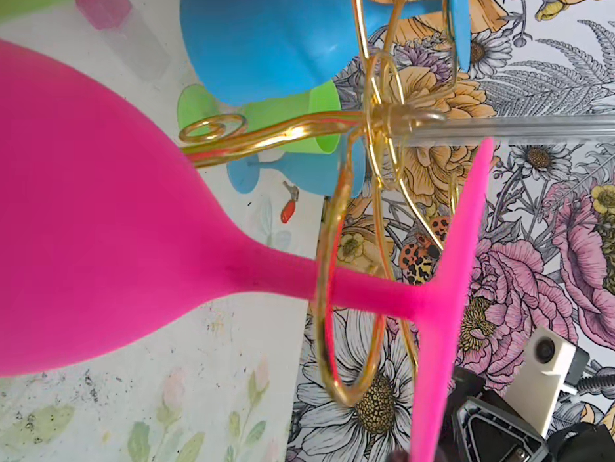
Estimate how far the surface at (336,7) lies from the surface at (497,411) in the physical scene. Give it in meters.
0.292

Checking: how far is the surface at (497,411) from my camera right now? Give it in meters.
0.316

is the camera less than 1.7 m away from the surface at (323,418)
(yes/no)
Yes.

